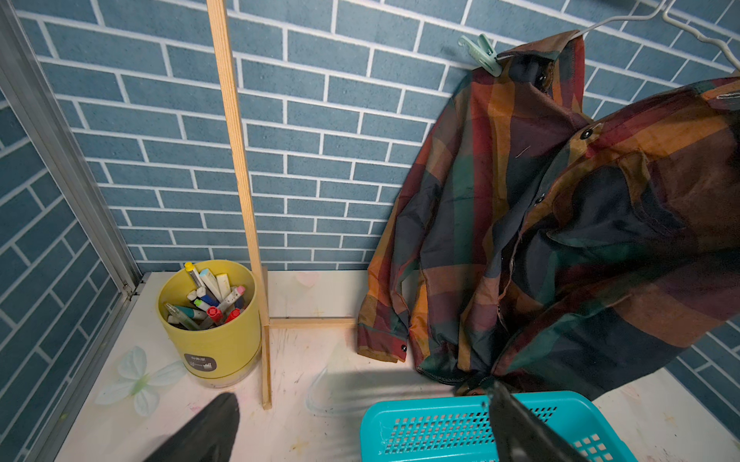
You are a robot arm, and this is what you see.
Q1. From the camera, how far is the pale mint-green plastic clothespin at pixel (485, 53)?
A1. approx. 37.3 centimeters

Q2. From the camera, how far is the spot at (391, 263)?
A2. approx. 48.1 centimeters

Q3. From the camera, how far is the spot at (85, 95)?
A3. approx. 35.7 centimeters

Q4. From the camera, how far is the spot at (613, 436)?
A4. approx. 31.1 centimeters

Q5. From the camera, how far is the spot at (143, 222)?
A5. approx. 48.0 centimeters

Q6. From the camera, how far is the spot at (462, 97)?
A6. approx. 41.1 centimeters

